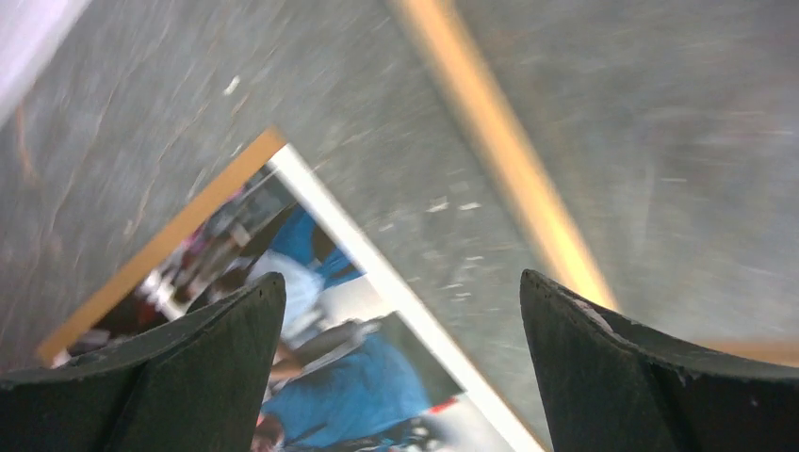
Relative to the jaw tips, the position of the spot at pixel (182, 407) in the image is lower.
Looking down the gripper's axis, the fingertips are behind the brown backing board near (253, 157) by 0.184 meters.
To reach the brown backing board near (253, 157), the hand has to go left.
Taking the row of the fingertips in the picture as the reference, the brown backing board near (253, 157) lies above it.
